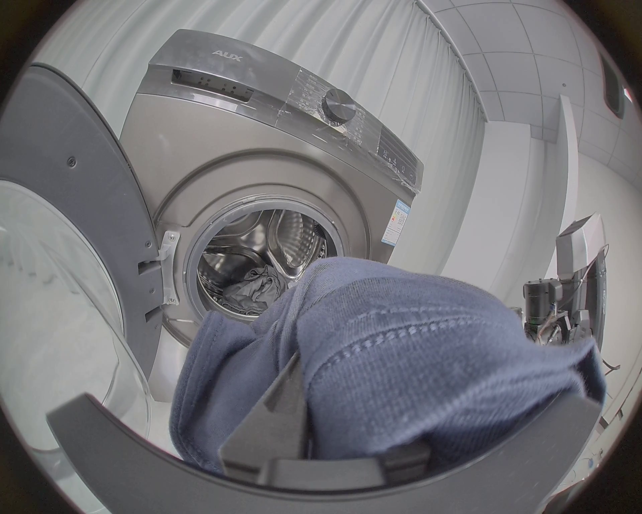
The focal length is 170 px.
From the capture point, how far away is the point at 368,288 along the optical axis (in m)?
0.09

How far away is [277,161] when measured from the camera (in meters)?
0.24

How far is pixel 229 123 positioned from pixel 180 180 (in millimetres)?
101

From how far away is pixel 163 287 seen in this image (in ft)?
0.72

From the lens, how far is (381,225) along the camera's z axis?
0.39 m

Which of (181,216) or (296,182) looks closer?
(181,216)

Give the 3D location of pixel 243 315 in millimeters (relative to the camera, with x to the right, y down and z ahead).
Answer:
(-190, 146, 397)

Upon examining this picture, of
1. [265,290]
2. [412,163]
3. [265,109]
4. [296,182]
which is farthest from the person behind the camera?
[265,290]

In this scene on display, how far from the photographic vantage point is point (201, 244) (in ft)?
0.76

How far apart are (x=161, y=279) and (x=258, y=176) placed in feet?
0.73

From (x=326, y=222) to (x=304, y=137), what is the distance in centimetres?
15.1

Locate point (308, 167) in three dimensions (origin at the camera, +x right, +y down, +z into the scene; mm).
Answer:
(-20, -145, 263)

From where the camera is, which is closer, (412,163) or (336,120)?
(336,120)

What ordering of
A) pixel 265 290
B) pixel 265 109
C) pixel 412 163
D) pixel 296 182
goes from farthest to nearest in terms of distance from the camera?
pixel 265 290 → pixel 412 163 → pixel 296 182 → pixel 265 109

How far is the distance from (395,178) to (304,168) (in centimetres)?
21.0

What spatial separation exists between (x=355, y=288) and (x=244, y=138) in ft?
0.80

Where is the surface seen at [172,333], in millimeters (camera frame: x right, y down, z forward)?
(-283, 147, 252)

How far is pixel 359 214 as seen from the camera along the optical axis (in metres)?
0.35

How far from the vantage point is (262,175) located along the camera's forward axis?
240mm

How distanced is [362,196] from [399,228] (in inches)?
6.34

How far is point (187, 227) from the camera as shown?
0.712ft

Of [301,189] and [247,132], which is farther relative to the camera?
[301,189]

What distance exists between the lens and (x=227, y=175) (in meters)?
0.22
